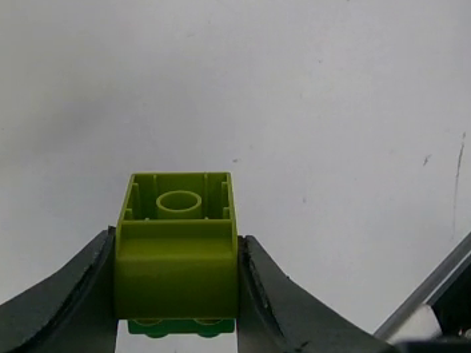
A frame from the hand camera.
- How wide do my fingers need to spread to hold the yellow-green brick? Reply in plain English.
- Close to 1.2 inches.
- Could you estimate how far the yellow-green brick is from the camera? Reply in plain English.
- Roughly 5.3 inches.
